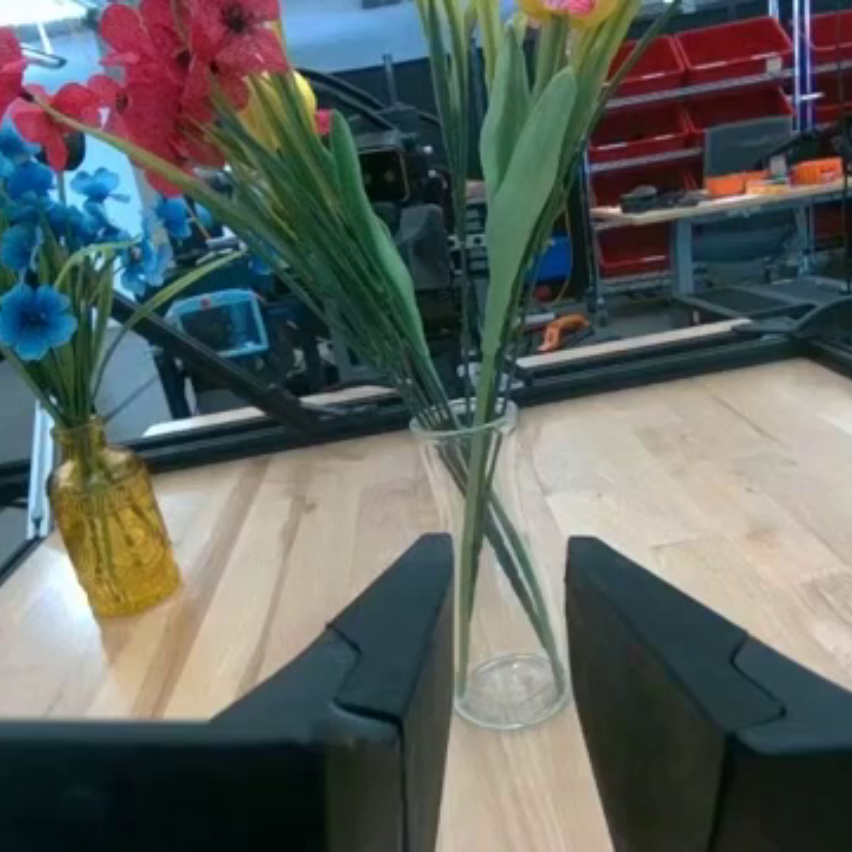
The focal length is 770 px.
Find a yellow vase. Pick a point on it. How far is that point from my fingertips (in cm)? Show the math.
Where the fingertips would meet: pixel (517, 560), depth ~ 10.9 cm
Yellow vase: pixel (102, 505), depth ~ 48.0 cm
Ahead = object depth - fingertip depth = 48.0 - 10.9 = 37.1 cm
Right of the fingertips ~ -22.5 cm
Down from the fingertips ~ 2.9 cm
Distance = sqrt(ahead**2 + right**2 + down**2) = sqrt(37.1**2 + (-22.5)**2 + 2.9**2) = 43.5 cm
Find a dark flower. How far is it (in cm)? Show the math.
Pixel: (36, 323)
Edge pixels: (0, 297), (64, 342)
Size in the image = sqrt((64 - 0)**2 + (342 - 297)**2) = 78 px
Real size ~ 3.6 cm
Distance = focal length * real size / size in the image = 770 * 3.6 / 78 = 35.5 cm
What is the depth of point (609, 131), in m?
3.99
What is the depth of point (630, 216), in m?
3.02
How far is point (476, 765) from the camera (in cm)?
32.9
